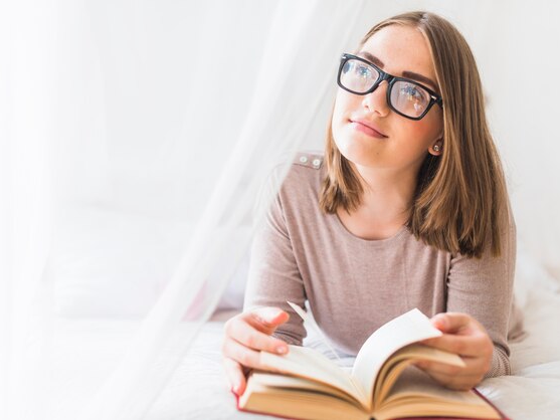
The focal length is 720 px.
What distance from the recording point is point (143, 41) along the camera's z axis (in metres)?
0.91

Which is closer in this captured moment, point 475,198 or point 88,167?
point 88,167

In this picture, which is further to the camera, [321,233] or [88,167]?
[321,233]

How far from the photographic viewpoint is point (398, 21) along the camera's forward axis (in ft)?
3.83

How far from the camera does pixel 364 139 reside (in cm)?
112

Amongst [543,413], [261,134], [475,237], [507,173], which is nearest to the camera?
[261,134]

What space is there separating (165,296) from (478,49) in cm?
144

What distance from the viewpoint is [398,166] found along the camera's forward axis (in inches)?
47.4

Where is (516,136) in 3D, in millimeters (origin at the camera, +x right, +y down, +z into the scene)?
(697, -218, 2121)

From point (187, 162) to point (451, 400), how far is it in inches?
16.8

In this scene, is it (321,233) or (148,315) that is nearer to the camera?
(148,315)

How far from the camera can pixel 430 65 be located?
1.13 m

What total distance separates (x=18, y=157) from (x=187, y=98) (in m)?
0.21

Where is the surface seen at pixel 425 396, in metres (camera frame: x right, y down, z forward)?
(0.18, 0.22, 0.87)

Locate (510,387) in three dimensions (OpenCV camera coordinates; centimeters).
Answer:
(34, 26, 107)

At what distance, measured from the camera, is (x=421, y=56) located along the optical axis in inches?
44.4

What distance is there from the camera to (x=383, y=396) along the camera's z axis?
0.85 meters

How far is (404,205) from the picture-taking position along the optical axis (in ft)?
4.21

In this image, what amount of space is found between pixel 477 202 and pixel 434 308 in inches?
8.1

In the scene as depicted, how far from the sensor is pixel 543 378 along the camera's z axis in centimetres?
119

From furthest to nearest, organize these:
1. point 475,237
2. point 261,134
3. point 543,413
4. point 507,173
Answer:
point 507,173 → point 475,237 → point 543,413 → point 261,134

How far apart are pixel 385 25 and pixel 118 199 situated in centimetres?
53

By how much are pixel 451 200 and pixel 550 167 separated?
39.5 inches
